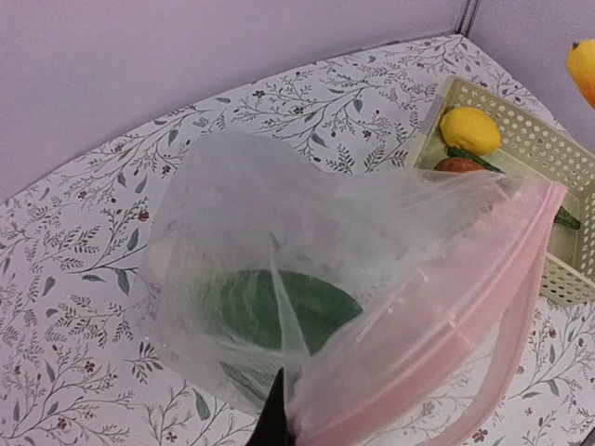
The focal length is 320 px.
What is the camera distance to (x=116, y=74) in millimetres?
376

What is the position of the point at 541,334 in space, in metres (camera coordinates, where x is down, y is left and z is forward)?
(0.139, -0.296, 0.282)

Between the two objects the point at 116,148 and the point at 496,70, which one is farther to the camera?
the point at 496,70

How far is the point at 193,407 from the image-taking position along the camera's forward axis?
27.3cm

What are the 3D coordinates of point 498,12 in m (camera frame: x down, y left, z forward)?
(-0.447, -0.443, 0.487)

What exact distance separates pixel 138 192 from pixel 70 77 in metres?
0.201

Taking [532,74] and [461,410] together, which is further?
[532,74]

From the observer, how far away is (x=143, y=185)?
1.313 feet

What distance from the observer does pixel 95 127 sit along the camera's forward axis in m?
0.423

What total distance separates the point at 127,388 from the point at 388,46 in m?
0.678

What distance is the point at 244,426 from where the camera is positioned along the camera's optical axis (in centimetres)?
26.4

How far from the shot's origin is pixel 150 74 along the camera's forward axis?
1.328 ft

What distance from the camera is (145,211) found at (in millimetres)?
381

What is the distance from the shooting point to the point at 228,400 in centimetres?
27.7

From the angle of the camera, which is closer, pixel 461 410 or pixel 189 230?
pixel 461 410

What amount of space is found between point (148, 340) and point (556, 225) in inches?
21.56

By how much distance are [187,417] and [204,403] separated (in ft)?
0.084
